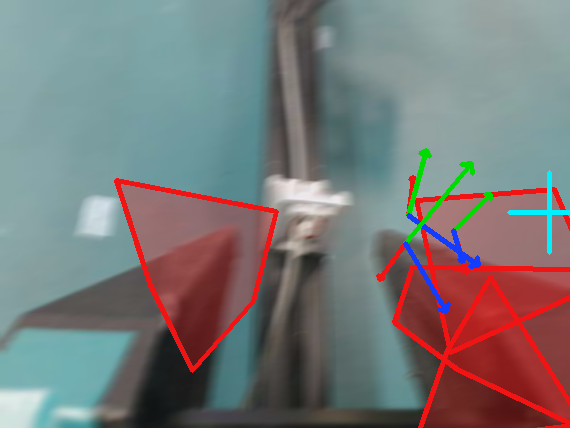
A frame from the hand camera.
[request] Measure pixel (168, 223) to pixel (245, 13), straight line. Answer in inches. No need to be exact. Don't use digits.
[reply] six inches
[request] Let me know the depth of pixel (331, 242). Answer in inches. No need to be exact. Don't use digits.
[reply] seven inches
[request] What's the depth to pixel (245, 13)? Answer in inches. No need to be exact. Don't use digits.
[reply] twelve inches
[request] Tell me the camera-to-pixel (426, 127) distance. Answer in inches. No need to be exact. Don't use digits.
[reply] eleven inches
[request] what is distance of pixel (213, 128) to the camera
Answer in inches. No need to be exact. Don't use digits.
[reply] ten inches
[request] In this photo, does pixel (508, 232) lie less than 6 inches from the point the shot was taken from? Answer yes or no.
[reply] no
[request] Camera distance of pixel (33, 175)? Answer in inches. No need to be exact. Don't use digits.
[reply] nine inches
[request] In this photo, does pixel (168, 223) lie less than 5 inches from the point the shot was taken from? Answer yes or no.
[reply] no
